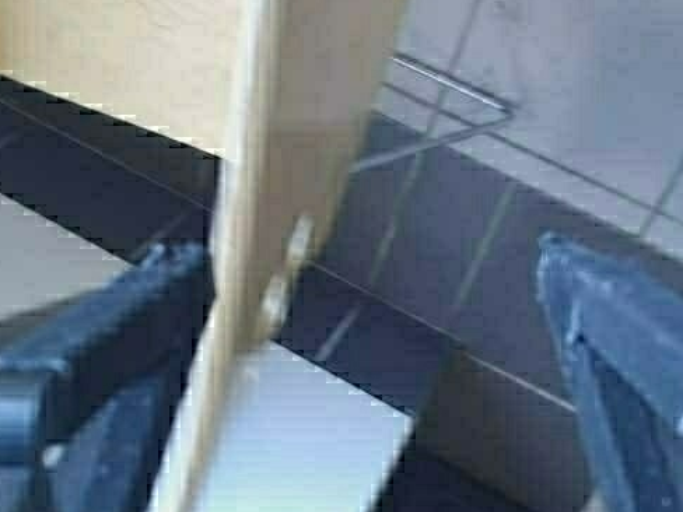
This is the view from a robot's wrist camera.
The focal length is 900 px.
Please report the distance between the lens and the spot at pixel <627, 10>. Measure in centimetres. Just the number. 92
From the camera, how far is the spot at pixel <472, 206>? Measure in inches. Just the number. 43
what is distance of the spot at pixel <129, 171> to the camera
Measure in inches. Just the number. 49
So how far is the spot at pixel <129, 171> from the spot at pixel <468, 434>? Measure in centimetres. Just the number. 60
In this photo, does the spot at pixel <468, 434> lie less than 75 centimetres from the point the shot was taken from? no
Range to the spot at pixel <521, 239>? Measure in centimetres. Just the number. 110
